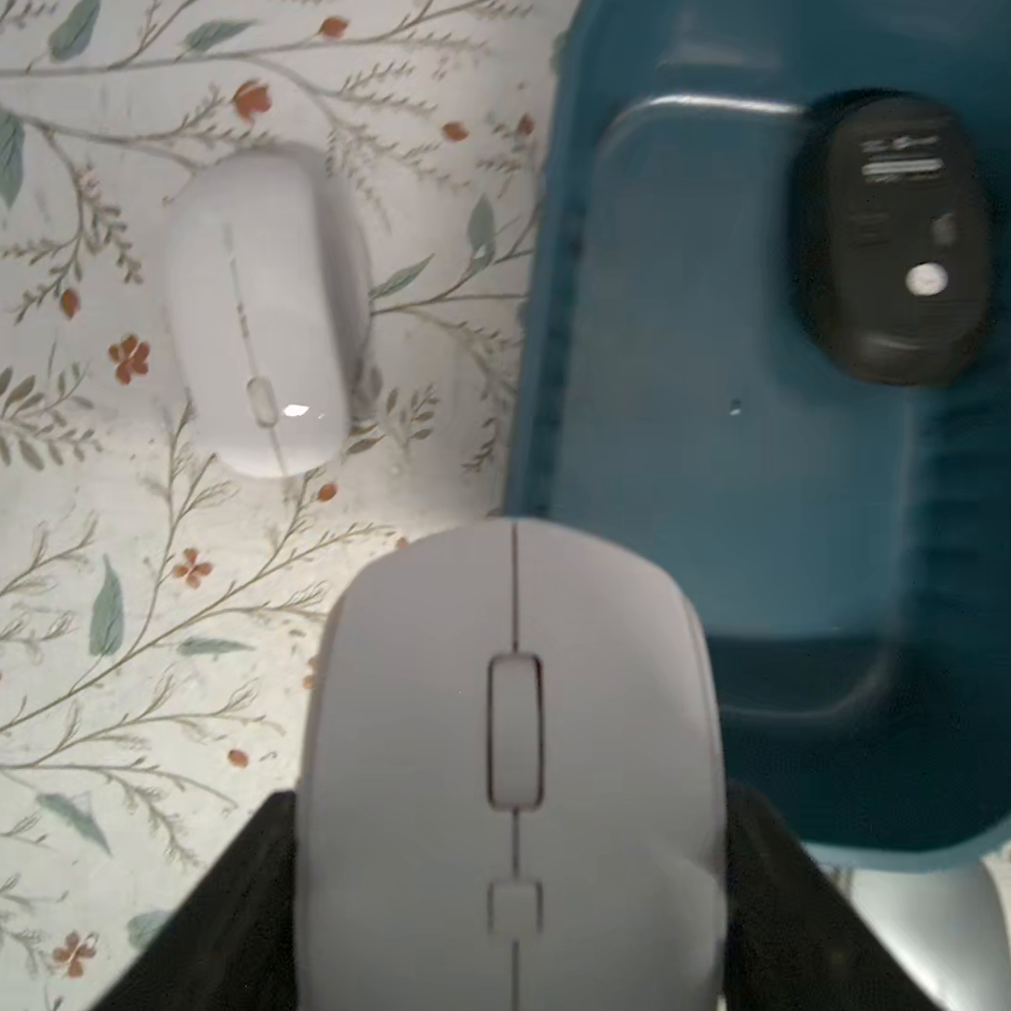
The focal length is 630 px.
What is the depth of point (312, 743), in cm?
8.2
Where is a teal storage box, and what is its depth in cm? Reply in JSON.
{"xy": [871, 527], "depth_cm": 23.0}
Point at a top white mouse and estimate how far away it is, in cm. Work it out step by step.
Pixel: (241, 261)
Endpoints: (172, 331), (331, 302)
Apparent size = sqrt((331 - 172)^2 + (331 - 302)^2) = 162 px
Actual size: about 5.6 cm
Depth = focal length * actual size / apparent size = 630 * 5.6 / 162 = 21.8 cm
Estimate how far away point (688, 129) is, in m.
0.236
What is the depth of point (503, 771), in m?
0.082
